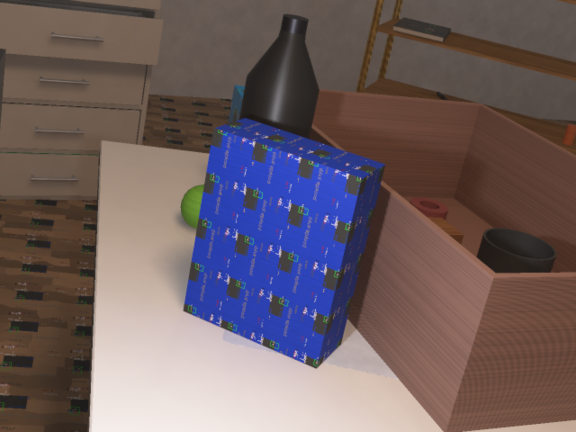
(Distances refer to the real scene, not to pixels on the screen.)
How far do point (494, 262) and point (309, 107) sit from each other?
0.934ft

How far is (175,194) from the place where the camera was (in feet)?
4.21

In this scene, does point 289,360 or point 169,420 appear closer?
point 169,420

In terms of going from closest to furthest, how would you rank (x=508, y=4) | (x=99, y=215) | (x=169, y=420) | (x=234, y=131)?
(x=169, y=420) < (x=234, y=131) < (x=99, y=215) < (x=508, y=4)

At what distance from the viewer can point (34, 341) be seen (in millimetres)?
2021

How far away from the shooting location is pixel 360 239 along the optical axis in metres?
0.90

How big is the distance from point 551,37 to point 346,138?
401.6 centimetres

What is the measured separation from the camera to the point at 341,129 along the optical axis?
53.56 inches

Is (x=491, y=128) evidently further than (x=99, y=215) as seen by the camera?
Yes

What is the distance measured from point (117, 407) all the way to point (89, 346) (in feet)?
4.27

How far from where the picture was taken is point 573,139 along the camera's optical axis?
237.1cm

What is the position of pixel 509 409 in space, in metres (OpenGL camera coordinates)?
(0.220, -0.192, -0.871)

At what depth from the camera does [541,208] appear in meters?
1.30

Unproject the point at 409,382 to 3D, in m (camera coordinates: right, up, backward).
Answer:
(0.126, -0.172, -0.906)

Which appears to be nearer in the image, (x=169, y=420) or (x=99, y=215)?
(x=169, y=420)

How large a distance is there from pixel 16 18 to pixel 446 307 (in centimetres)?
189.3

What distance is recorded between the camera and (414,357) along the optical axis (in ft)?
2.95

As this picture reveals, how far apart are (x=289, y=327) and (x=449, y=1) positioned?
13.117 feet

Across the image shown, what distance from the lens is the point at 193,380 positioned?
2.790ft

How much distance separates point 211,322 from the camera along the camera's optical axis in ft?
3.14

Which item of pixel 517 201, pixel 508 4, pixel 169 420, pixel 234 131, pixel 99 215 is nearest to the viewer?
pixel 169 420

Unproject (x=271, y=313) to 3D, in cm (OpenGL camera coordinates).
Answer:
(-1.7, -10.2, -91.9)

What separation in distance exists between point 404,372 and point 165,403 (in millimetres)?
258
